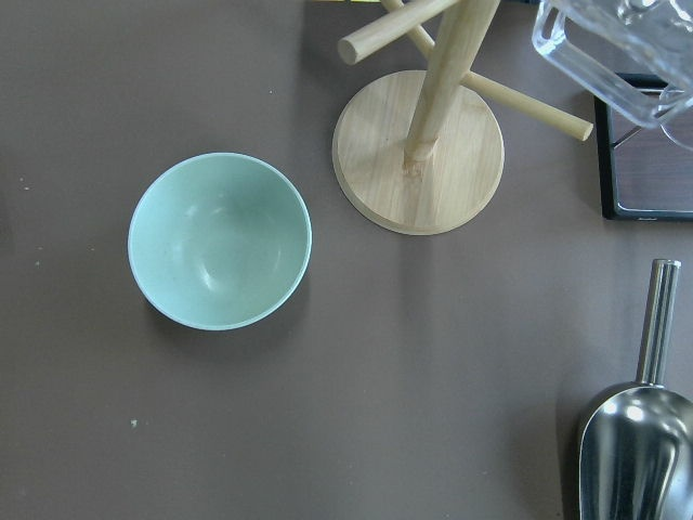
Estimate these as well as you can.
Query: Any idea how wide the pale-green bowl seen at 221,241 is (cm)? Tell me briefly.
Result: Edge to edge, the pale-green bowl seen at 221,241 spans 13.4cm.
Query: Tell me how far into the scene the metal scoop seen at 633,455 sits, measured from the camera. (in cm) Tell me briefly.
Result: The distance between the lens and the metal scoop seen at 633,455 is 37.9cm.
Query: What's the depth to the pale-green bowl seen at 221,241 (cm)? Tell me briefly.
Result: The pale-green bowl seen at 221,241 appears at a camera distance of 41.6cm.
